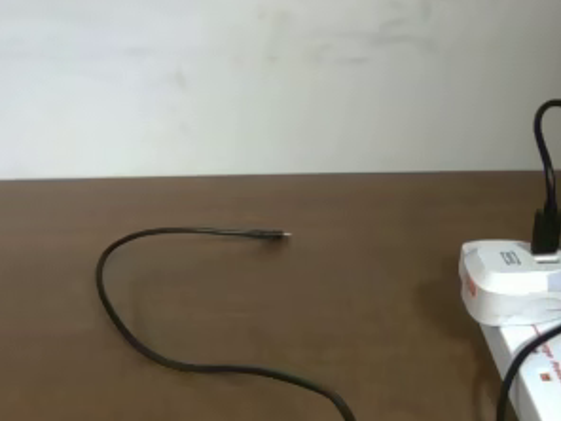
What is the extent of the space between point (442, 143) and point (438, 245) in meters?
0.16

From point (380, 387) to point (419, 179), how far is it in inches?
12.05

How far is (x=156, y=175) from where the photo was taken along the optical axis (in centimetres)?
63.6

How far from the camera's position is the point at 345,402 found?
1.114 ft

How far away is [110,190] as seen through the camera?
23.91 inches

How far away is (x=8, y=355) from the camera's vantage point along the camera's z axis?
1.273 feet

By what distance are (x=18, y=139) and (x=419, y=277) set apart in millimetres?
414

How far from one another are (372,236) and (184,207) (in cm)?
17.5

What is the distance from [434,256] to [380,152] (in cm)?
17.6

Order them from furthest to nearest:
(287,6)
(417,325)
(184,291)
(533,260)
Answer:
1. (287,6)
2. (184,291)
3. (417,325)
4. (533,260)

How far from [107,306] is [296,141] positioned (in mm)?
270

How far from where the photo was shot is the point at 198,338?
39.6 cm

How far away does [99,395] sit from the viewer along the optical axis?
1.157 ft

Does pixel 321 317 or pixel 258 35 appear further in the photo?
pixel 258 35

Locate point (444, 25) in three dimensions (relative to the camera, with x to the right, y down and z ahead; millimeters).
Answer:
(152, -170, 569)

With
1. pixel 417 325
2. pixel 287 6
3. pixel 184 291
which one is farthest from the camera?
pixel 287 6

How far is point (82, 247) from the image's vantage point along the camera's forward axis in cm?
50.8

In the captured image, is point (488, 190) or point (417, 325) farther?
point (488, 190)

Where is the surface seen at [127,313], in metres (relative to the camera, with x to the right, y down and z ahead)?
(-0.104, 0.071, 0.424)

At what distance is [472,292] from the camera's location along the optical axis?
1.196 feet

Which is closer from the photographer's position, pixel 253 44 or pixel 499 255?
pixel 499 255

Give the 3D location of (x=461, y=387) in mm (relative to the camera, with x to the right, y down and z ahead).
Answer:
(106, 103, 347)

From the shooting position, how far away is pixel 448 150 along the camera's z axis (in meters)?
0.62
